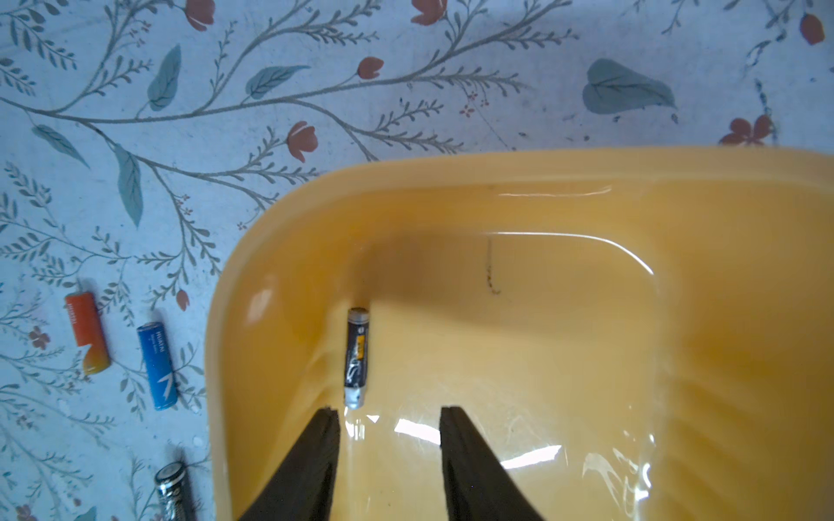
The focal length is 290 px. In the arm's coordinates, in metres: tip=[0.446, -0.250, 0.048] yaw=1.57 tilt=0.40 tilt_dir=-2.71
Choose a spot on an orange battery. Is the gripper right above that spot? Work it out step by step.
Orange battery: at (82, 310)
Spot straight below the gripper: (412, 371)
Offset right in the image ≈ -0.186 m
Offset up in the image ≈ 0.016 m
Image right, in the arm's axes = (cos(yaw), sin(yaw)) = (cos(1.57), sin(1.57)) = (0.001, 1.000)
Image up, in the arm's axes = (-sin(yaw), cos(yaw)) = (-1.000, 0.001)
Move = offset right × image right + offset up × image up = -0.186 × (0.001, 1.000) + 0.016 × (-1.000, 0.001) = (-0.016, -0.186) m
New position = tip + move = (0.446, -0.250) + (-0.016, -0.186) = (0.430, -0.436) m
Length of the move = √((-0.016)² + (-0.186)²) = 0.187 m
Lined up (within 0.02 m)? 0.187 ≥ 0.02, so no
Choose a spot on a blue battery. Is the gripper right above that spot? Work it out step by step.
Blue battery: at (152, 331)
Spot straight below the gripper: (412, 371)
Offset right in the image ≈ -0.138 m
Offset up in the image ≈ 0.008 m
Image right, in the arm's axes = (cos(yaw), sin(yaw)) = (cos(1.57), sin(1.57)) = (0.001, 1.000)
Image up, in the arm's axes = (-sin(yaw), cos(yaw)) = (-1.000, 0.001)
Move = offset right × image right + offset up × image up = -0.138 × (0.001, 1.000) + 0.008 × (-1.000, 0.001) = (-0.008, -0.138) m
New position = tip + move = (0.446, -0.250) + (-0.008, -0.138) = (0.438, -0.388) m
Length of the move = √((-0.008)² + (-0.138)²) = 0.138 m
Lined up (within 0.02 m)? 0.138 ≥ 0.02, so no
